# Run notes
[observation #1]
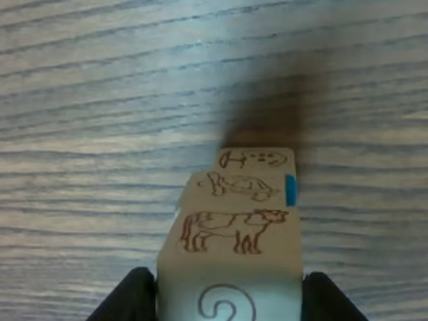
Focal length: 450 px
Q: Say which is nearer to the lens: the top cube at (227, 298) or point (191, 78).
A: Pretty sure it's the top cube at (227, 298).
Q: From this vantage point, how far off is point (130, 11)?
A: Approximately 16.7cm.
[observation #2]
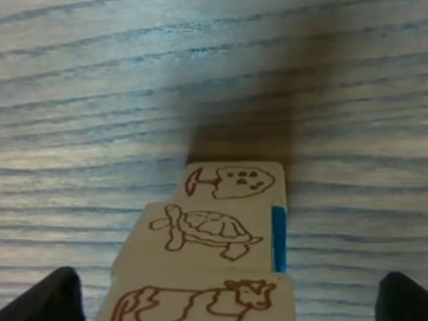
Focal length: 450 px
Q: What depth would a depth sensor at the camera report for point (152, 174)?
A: 14.3cm.
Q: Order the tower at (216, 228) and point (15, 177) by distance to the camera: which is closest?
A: Should be the tower at (216, 228).
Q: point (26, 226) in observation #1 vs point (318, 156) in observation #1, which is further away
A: Farther: point (26, 226) in observation #1
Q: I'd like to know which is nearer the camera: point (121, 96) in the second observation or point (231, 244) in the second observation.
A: Point (231, 244) in the second observation.
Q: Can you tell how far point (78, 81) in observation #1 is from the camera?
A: 17.8cm, roughly.
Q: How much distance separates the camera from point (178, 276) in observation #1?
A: The camera is 9.4cm from point (178, 276) in observation #1.
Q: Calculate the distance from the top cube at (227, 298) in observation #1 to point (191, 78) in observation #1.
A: approx 10.0cm
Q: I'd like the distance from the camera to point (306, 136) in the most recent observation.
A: The camera is 13.3cm from point (306, 136) in the most recent observation.
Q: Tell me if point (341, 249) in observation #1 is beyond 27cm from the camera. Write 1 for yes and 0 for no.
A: 0
